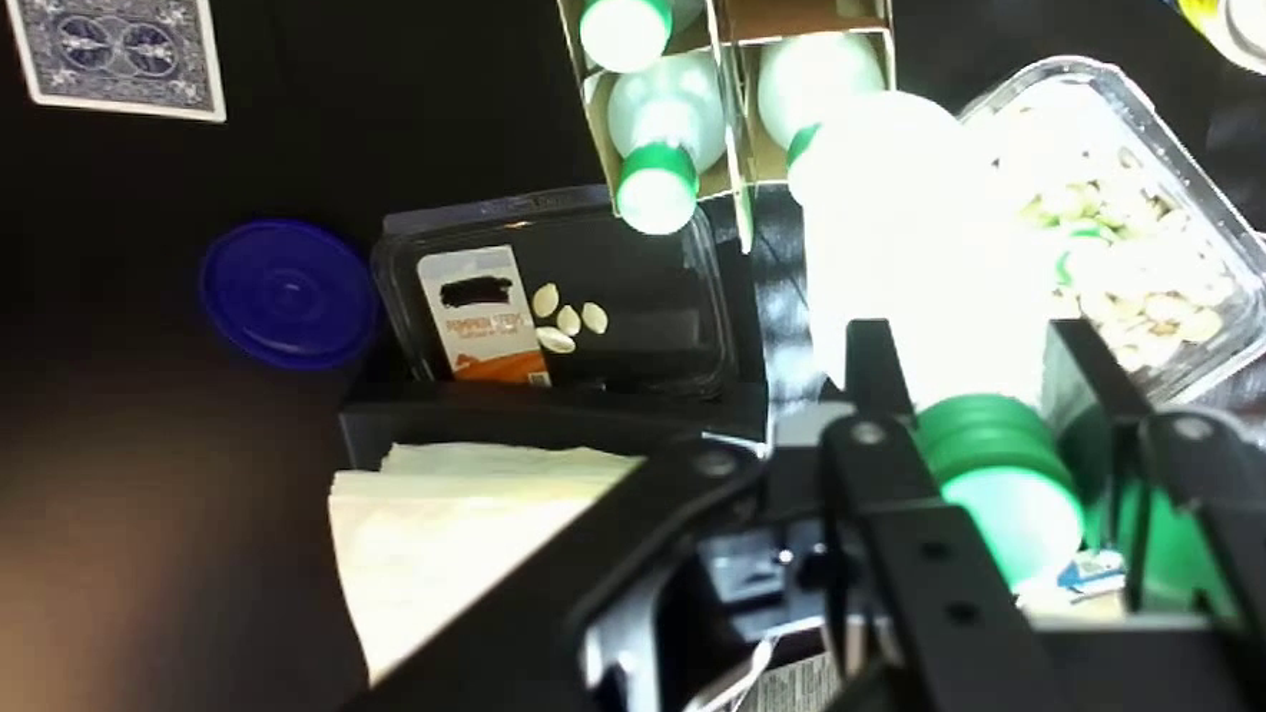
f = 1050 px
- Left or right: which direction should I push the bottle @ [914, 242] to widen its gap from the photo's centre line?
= right
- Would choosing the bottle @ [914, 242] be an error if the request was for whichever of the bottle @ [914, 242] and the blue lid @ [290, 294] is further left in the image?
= yes
